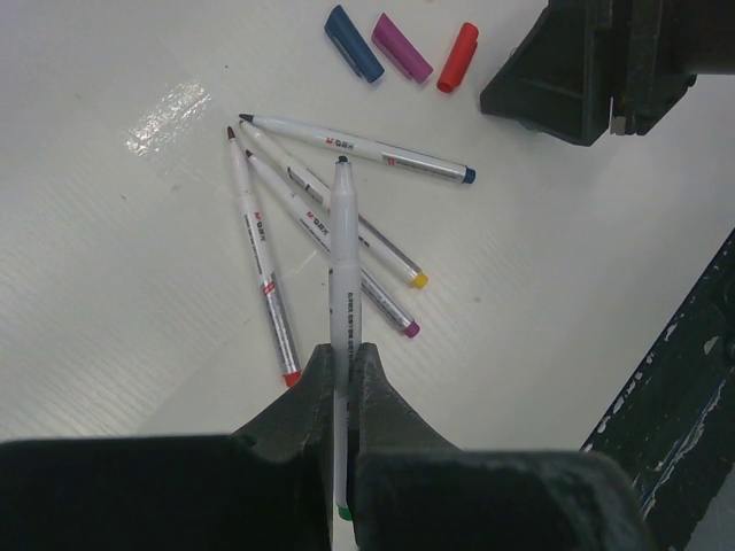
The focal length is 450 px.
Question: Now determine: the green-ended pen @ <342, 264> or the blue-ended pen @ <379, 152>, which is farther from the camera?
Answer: the blue-ended pen

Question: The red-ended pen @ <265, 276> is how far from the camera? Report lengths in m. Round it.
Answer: 0.22 m

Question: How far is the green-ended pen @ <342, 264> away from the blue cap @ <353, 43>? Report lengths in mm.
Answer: 163 mm

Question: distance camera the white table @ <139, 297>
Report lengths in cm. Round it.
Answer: 21 cm

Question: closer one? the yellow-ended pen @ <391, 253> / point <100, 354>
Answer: point <100, 354>

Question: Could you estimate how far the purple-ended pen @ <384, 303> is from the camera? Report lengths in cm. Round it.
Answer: 24 cm

